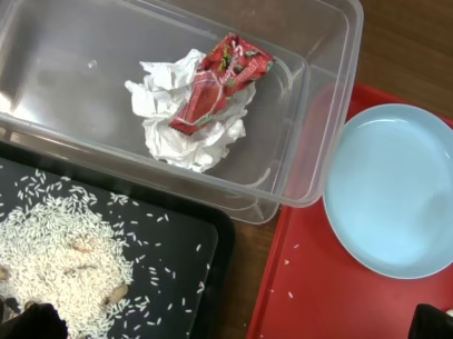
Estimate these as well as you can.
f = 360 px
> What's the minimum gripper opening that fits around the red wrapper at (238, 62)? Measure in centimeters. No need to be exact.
4 cm
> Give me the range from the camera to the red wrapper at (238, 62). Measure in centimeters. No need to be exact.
35 cm
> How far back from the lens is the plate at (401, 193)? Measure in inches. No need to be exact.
16 in
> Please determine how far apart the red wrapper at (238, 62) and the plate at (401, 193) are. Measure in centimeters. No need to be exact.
22 cm
